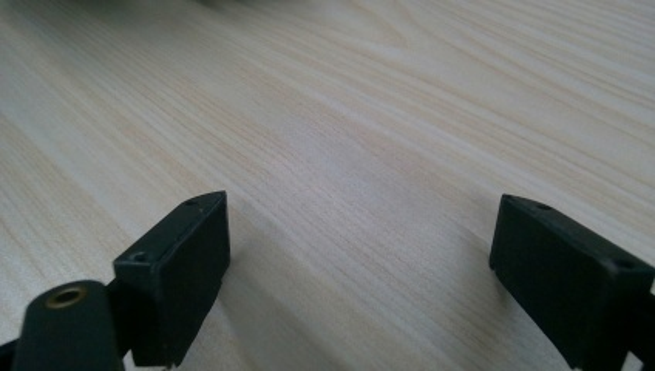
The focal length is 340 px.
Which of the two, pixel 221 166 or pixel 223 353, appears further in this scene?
pixel 221 166

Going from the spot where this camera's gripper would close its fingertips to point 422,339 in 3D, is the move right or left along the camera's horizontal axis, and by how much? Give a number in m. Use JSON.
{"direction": "right", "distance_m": 0.018}

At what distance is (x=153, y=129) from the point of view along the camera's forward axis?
0.129 metres

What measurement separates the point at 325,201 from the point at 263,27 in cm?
9.4

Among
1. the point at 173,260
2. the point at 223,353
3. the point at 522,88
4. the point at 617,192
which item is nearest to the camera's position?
the point at 173,260

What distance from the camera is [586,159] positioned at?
121mm

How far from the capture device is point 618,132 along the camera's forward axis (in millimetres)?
127

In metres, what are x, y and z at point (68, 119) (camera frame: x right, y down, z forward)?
(-0.102, -0.026, 0.131)

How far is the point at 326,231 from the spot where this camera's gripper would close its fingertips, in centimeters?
1.1

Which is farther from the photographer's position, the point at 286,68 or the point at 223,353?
the point at 286,68

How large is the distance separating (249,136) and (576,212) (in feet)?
0.385

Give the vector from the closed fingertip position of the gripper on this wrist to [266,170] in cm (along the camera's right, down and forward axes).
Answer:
(-3.0, -1.4, 0.7)

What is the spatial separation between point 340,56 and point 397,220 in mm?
79

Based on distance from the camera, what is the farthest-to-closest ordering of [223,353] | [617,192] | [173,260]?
[617,192]
[223,353]
[173,260]

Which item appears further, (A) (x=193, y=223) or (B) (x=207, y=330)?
(B) (x=207, y=330)

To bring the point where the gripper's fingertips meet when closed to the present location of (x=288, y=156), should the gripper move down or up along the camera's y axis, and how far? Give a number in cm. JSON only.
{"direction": "up", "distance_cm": 1.9}

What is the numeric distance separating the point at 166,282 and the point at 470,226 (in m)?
0.091

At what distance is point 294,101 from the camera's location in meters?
0.135

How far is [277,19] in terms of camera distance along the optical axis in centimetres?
15.8

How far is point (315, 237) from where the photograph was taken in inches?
4.26

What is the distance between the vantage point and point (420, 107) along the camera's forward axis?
0.133 meters

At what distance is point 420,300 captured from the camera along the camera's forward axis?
3.88 inches

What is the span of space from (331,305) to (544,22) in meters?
0.162

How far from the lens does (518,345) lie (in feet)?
0.305

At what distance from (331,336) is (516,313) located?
0.054 metres

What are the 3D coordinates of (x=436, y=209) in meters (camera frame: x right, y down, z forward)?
(0.037, 0.008, 0.112)

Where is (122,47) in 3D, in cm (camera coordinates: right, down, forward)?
(-9.2, -6.3, 15.1)
